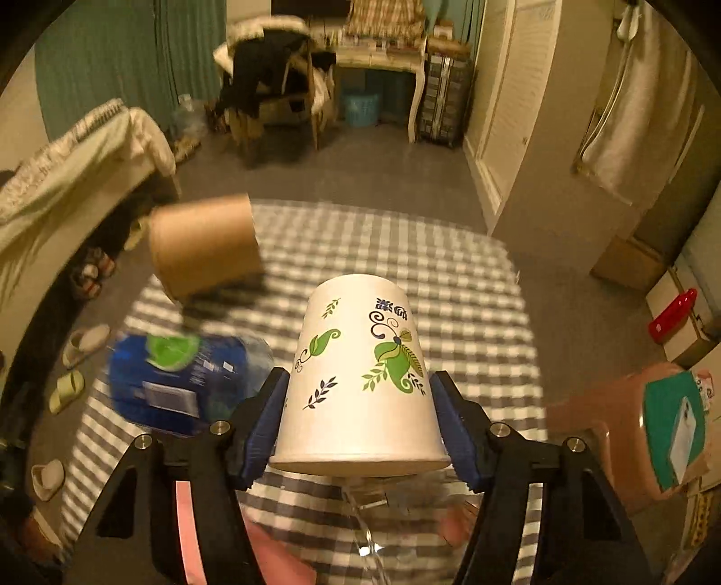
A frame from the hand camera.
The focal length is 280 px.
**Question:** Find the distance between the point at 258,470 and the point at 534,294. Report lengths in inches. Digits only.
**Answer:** 44.3

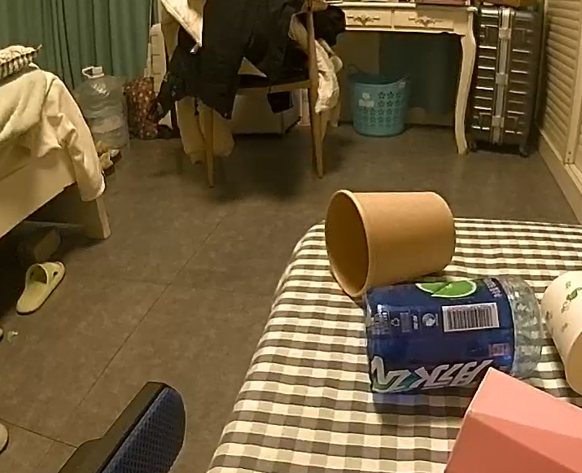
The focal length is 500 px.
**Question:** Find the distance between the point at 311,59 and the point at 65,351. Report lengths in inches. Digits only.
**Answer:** 51.6

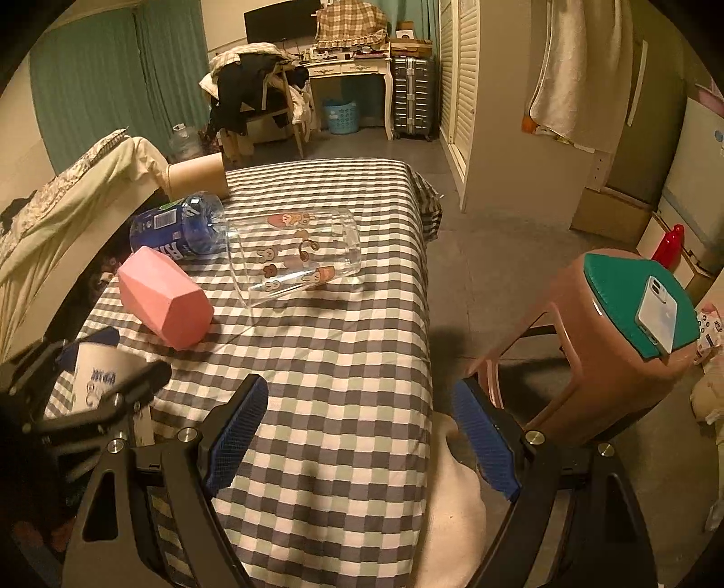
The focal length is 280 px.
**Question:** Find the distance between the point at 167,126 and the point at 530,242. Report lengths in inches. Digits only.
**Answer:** 153.7

